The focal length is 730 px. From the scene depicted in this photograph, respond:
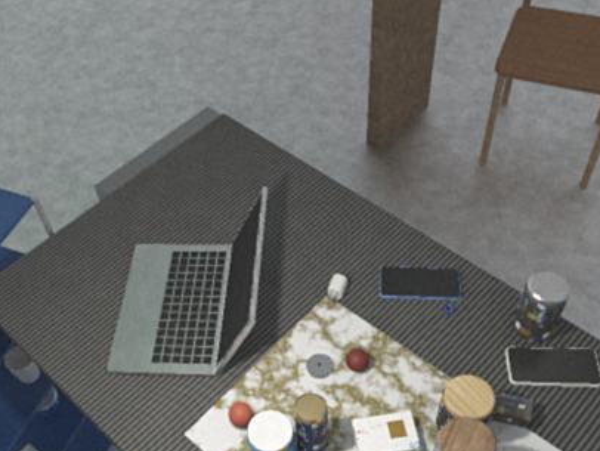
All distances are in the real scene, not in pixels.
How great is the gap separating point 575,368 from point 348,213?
53.5cm

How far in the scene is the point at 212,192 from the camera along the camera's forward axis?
62.95 inches

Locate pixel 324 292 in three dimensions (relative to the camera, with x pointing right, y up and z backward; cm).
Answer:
(4.7, -12.9, -140.9)

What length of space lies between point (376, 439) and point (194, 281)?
479mm

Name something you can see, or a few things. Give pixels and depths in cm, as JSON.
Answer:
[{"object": "jar", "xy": [272, 444], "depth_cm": 108.9}, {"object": "phone", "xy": [553, 367], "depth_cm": 127.4}]

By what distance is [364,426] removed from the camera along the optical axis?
1188 mm

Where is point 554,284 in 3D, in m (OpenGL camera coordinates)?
(0.427, -0.100, -1.247)

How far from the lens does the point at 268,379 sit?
128.6cm

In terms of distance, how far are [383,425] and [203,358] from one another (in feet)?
1.131

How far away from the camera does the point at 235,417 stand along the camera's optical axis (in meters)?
1.198

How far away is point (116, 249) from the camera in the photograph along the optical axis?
150.3 centimetres

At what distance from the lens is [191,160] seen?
65.77 inches

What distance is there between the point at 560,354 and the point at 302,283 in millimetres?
484

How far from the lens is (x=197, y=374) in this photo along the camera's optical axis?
128.8 cm

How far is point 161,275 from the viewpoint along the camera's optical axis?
1.436 metres
